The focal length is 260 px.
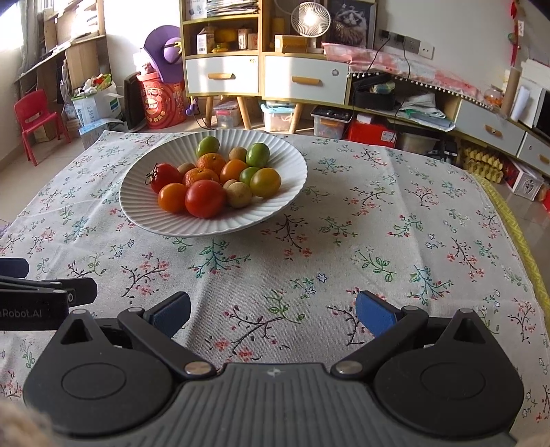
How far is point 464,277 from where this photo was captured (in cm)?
20.4

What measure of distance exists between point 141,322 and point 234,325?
11.6cm

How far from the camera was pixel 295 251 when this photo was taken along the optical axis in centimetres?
23.6

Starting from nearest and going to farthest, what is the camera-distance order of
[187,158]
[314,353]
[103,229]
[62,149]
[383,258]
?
1. [314,353]
2. [383,258]
3. [103,229]
4. [187,158]
5. [62,149]

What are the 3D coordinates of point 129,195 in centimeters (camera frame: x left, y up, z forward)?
(15.1, 4.0, 23.7)

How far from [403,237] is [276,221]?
13.6 cm

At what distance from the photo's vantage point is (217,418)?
4.0 cm

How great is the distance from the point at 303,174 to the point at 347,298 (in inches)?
5.13

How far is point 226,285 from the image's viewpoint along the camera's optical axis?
0.208 metres

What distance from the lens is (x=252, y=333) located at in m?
0.179

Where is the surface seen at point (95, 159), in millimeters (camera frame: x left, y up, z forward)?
(332, 140, 381)

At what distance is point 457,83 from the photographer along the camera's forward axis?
2.559 ft

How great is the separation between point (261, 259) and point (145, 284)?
0.110 meters

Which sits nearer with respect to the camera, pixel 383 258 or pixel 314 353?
pixel 314 353

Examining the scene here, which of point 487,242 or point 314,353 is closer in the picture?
point 314,353

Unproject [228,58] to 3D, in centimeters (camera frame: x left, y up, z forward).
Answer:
(19.5, 77.4, 92.7)

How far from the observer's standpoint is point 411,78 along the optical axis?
0.817m

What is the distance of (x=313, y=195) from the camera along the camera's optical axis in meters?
0.297

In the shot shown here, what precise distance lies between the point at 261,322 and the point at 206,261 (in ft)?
0.254

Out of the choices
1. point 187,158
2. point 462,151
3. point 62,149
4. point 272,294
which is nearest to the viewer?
point 272,294

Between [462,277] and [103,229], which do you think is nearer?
[462,277]

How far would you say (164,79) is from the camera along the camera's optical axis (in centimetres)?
104.5

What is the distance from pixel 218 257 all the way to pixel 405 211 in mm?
217
